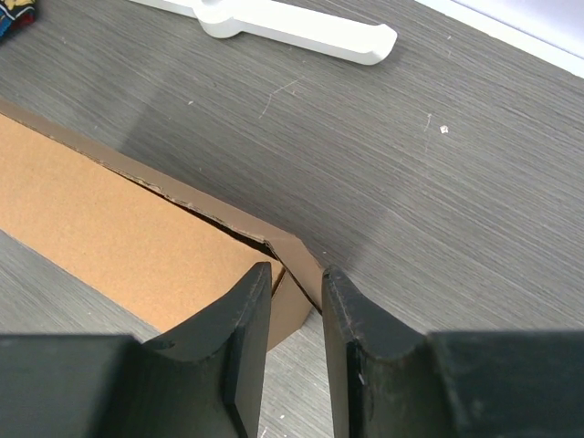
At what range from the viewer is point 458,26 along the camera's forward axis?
0.386m

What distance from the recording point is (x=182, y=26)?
44.3cm

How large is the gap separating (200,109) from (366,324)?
381mm

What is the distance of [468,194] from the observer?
1.166 feet

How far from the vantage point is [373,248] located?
36.3 centimetres

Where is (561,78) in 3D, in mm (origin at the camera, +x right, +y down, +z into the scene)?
(251, -130, 358)

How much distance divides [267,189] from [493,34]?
0.874 feet

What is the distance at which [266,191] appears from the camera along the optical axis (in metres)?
0.392

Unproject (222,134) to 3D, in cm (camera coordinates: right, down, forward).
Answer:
(-7.2, -8.7, 41.1)

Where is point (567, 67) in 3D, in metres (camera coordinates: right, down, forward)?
(0.257, -0.141, 0.359)

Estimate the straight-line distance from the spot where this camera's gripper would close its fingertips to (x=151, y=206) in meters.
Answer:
0.098

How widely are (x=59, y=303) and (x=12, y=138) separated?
9.40 inches

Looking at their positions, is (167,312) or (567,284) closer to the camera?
(167,312)

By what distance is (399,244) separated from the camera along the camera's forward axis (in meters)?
0.359

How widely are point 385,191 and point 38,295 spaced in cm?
37.4

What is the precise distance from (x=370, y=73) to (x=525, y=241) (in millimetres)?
214

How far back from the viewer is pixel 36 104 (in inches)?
18.17

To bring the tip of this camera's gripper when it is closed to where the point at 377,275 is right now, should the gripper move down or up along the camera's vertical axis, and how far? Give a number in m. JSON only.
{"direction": "down", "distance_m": 0.031}

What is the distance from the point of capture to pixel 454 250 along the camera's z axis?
0.349 m

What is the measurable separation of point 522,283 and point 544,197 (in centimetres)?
7.9

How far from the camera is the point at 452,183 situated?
1.181ft

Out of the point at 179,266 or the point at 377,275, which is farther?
the point at 377,275

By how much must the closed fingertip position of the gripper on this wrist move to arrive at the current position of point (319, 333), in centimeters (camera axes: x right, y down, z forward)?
(2.5, 8.5, 21.0)

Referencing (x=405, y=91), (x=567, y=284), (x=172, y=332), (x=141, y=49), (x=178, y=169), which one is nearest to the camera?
(x=172, y=332)

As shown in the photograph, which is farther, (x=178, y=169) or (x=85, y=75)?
(x=85, y=75)

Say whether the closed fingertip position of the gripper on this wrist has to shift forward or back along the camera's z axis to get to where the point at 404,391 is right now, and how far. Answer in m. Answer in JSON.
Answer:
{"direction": "back", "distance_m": 0.106}

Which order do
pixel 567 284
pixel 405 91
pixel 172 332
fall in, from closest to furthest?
pixel 172 332, pixel 567 284, pixel 405 91
